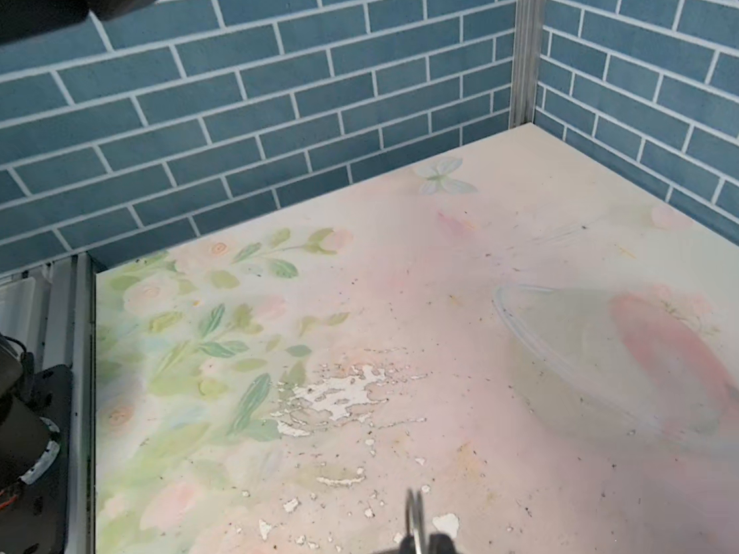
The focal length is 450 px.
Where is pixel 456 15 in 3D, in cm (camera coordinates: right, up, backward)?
(13.9, 37.1, -69.4)

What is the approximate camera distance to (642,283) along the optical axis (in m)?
0.474

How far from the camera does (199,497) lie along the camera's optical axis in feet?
1.256

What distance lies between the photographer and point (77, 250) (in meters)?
0.665

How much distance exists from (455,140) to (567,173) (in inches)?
9.01

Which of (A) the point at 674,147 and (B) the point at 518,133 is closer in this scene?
(A) the point at 674,147

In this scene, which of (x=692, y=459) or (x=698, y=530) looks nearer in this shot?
(x=698, y=530)

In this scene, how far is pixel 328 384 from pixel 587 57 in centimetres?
59.0

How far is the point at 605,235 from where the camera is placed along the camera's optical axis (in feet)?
1.775

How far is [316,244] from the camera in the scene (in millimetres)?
610

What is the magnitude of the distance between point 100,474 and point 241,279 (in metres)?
0.241

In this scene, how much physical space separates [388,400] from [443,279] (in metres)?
0.167

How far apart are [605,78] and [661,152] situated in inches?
5.30

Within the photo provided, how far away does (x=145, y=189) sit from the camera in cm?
65.7

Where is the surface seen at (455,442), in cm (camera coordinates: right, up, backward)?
(7.7, -13.5, -37.7)

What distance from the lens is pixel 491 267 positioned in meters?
0.529

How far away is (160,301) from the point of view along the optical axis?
57.2 centimetres

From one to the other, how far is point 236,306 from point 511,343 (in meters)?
0.317

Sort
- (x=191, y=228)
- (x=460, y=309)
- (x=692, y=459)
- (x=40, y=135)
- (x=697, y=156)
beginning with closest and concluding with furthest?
(x=692, y=459), (x=460, y=309), (x=697, y=156), (x=40, y=135), (x=191, y=228)

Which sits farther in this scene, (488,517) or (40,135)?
(40,135)

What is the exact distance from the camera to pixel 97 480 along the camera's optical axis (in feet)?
1.353

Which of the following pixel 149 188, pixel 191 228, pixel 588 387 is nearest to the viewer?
pixel 588 387

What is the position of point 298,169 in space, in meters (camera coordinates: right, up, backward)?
(-0.104, 0.154, -0.726)
